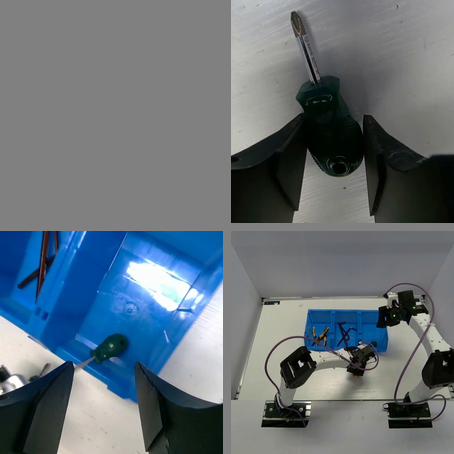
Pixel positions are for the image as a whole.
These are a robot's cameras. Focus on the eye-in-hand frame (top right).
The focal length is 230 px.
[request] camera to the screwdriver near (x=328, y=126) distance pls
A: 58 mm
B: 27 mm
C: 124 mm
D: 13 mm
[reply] C
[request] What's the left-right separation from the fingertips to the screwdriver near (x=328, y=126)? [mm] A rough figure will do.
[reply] left by 3 mm
